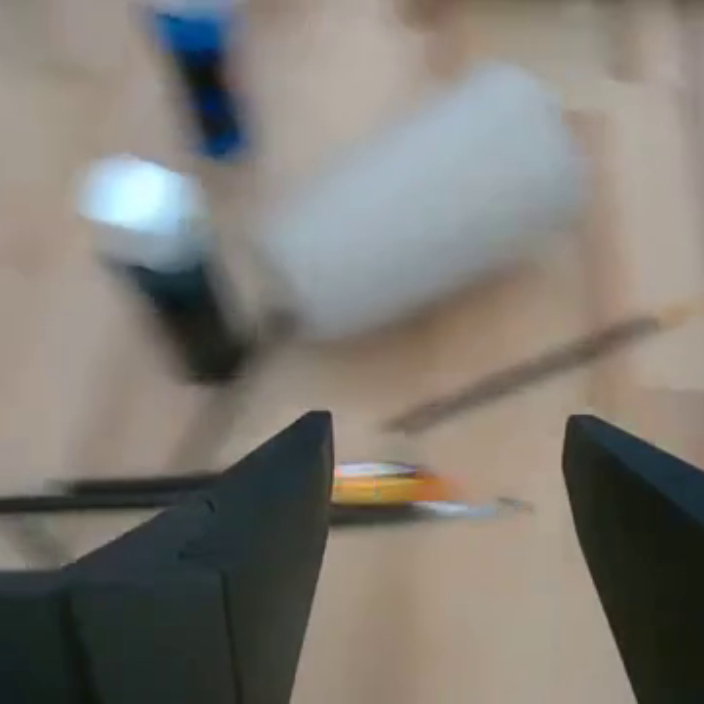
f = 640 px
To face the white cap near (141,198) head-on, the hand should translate 3.5 in to the left and 1.3 in up.
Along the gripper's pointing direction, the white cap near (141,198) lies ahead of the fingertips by 3.9 in.
